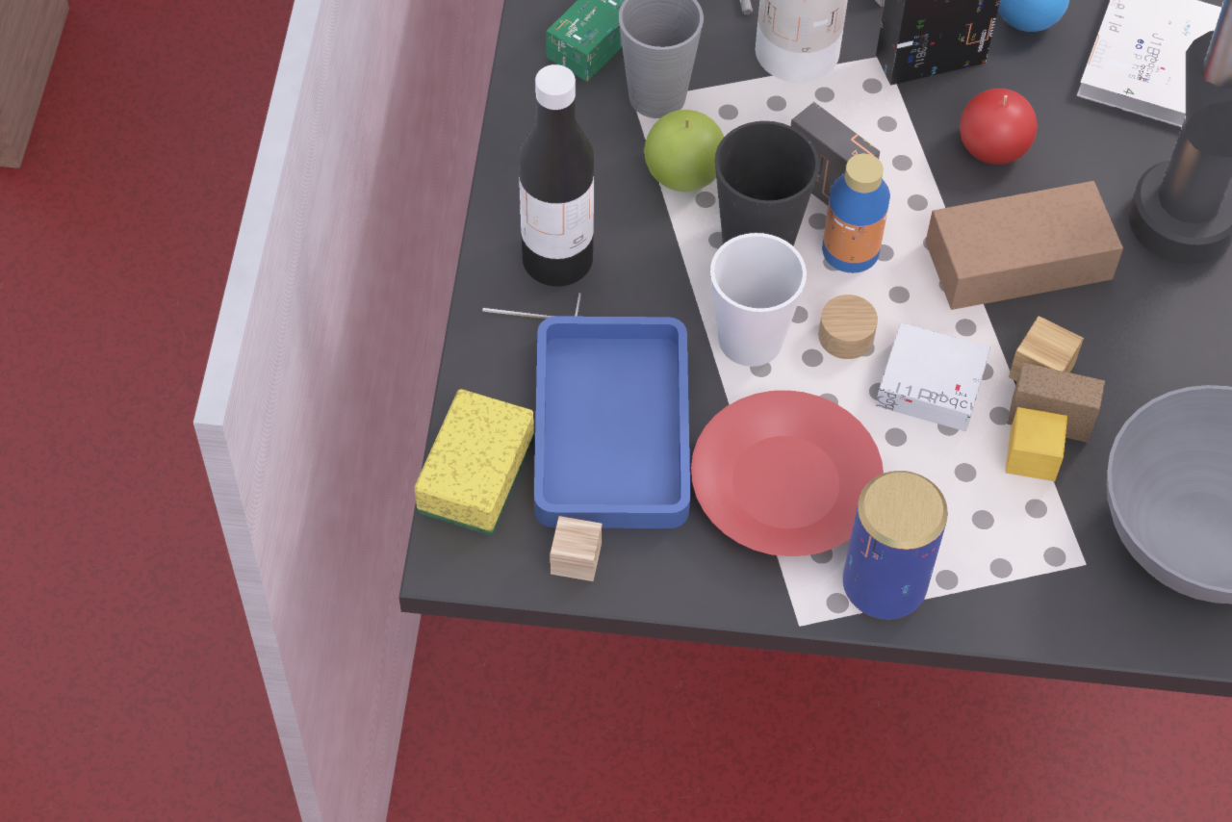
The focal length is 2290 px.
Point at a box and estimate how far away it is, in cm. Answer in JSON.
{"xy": [933, 376], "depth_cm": 184.7}
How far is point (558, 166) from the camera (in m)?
1.794
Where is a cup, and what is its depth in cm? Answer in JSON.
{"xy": [756, 284], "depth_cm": 187.8}
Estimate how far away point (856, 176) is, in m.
1.847
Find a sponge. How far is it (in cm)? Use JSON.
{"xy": [474, 462], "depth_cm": 178.6}
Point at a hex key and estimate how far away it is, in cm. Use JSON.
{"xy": [533, 315], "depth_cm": 190.4}
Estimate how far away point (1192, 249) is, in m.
1.923
